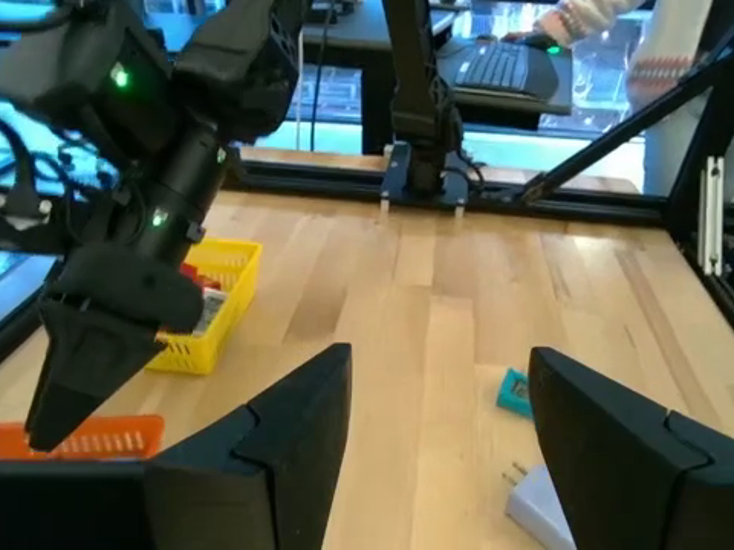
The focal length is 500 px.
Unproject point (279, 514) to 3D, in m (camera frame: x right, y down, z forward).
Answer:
(-0.011, 0.030, 0.062)

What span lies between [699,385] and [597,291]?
0.503 ft

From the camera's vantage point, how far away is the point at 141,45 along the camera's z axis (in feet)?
0.90

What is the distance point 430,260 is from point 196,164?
1.167ft

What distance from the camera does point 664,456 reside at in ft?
0.19

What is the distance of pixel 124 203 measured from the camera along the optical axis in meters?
0.29

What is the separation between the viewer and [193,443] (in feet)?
0.21

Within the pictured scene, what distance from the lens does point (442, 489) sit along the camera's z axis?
0.36 metres

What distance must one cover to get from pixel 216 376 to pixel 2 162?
3135 millimetres

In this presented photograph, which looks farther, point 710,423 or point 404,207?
point 404,207

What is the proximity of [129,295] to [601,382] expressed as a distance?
0.727 feet

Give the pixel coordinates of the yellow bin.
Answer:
(205, 312)

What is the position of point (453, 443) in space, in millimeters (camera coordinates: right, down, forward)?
(70, 136, 394)

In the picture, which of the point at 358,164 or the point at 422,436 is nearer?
the point at 422,436

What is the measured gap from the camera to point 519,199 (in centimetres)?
69.7

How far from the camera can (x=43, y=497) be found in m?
0.04

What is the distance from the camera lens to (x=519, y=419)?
1.357 feet

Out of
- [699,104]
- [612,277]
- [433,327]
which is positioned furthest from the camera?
[699,104]
